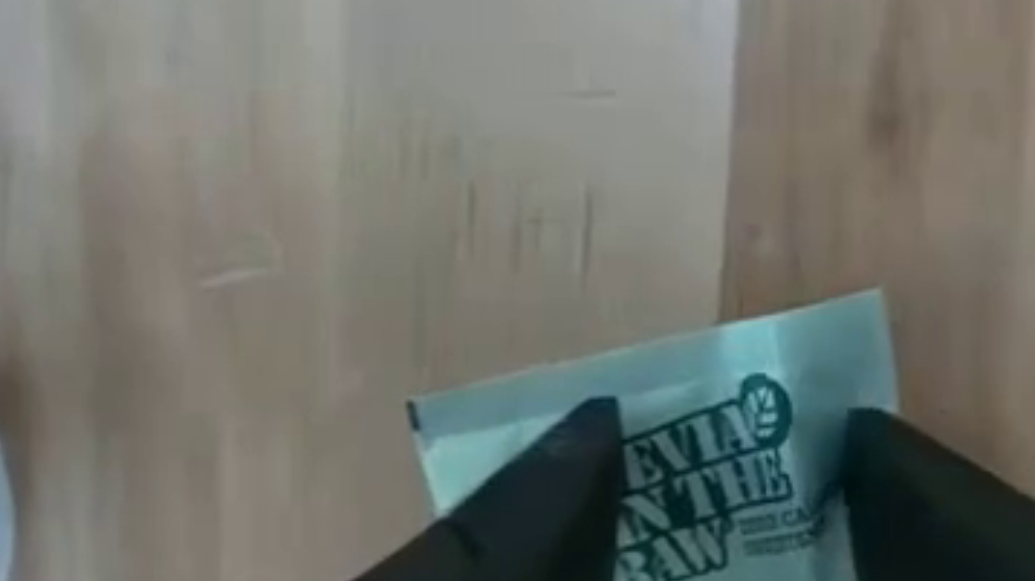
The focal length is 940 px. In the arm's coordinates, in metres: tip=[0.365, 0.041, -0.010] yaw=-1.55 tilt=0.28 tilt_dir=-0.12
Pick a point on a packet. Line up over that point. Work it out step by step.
Packet: at (672, 487)
Where the gripper would land: (743, 456)
Error right in the picture ~ -0.009 m
Error up in the picture ~ -0.004 m
Picture right, in the arm's axes = (cos(yaw), sin(yaw)) = (cos(-1.55), sin(-1.55)) = (0.021, -1.000)
Picture up, in the arm's axes = (-sin(yaw), cos(yaw)) = (1.000, 0.021)
Move = error right * picture right + error up * picture up = -0.009 * (0.021, -1.000) + (-0.004) * (1.000, 0.021) = (-0.004, 0.009) m
New position = tip + move = (0.365, 0.041) + (-0.004, 0.009) = (0.361, 0.050) m
Distance to move = sqrt((-0.004)**2 + 0.009**2) = 0.010 m
Lined up before the move (within 0.02 m)? 0.010 < 0.02, so yes
